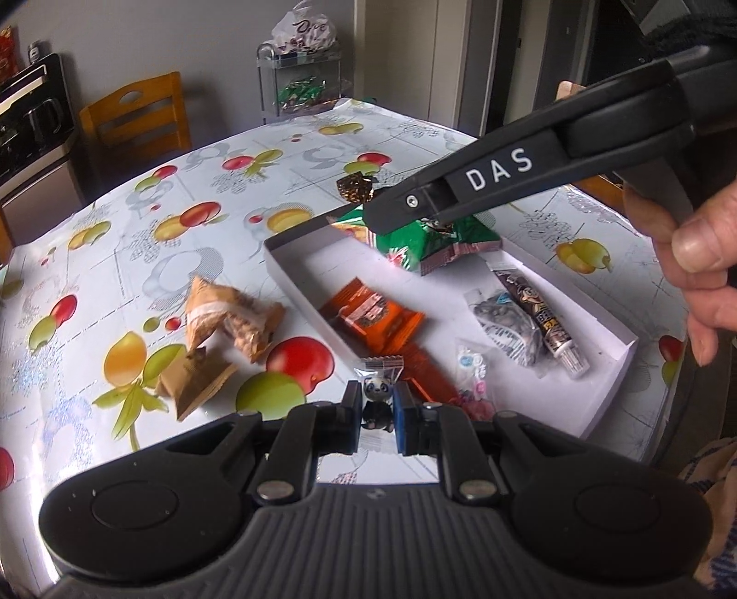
Question: Which one is deeper in the image, the spot at <248, 117> or the spot at <117, 216>?
1. the spot at <248, 117> 2. the spot at <117, 216>
Answer: 1.

Question: Which one is deeper in the image, the spot at <180, 60> or the spot at <556, 246>?
1. the spot at <556, 246> 2. the spot at <180, 60>
Answer: 2.

Question: Which one is deeper in the image, the spot at <416, 375> or the spot at <525, 96>?
1. the spot at <416, 375> 2. the spot at <525, 96>
Answer: 2.

Question: Is the spot at <435, 247> out past 7 in from the camera?
1. No 2. Yes
Answer: 2.

Question: Find the distance between the spot at <416, 375> and the spot at <556, 246>.
1. 10 in 2. 7 in
Answer: 1.

